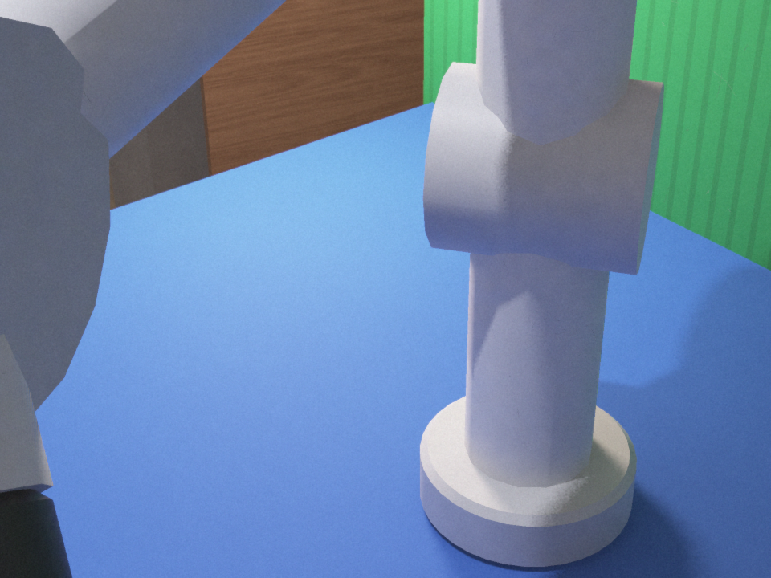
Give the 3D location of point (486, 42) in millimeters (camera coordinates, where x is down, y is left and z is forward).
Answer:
(-103, -42, 518)

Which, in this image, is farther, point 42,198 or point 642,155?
point 642,155

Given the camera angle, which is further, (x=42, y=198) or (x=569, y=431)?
(x=569, y=431)

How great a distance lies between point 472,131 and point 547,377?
0.424 feet

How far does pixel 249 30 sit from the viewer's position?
12.84 inches

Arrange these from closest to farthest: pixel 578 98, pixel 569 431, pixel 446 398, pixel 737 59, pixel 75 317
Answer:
pixel 75 317 < pixel 578 98 < pixel 569 431 < pixel 446 398 < pixel 737 59

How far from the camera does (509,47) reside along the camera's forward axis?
506 millimetres

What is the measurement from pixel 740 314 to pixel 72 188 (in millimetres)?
622

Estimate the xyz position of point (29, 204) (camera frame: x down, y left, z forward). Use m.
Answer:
(-0.017, 0.073, 0.255)

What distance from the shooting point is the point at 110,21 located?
27.3cm

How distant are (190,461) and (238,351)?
0.108m

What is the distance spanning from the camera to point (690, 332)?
0.797 m

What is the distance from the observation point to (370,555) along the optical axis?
24.86 inches

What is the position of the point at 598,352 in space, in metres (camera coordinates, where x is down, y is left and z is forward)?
(0.031, -0.103, 0.598)

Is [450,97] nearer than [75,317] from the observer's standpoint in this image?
No

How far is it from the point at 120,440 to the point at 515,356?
0.256 m

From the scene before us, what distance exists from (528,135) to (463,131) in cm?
2.8

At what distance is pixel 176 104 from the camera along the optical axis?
8.091 feet

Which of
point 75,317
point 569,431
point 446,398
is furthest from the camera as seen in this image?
point 446,398

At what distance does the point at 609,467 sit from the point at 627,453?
0.052ft

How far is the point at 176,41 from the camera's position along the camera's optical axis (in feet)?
0.950

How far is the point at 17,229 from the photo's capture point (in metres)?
0.252

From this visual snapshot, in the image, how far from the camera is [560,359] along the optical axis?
0.580 m
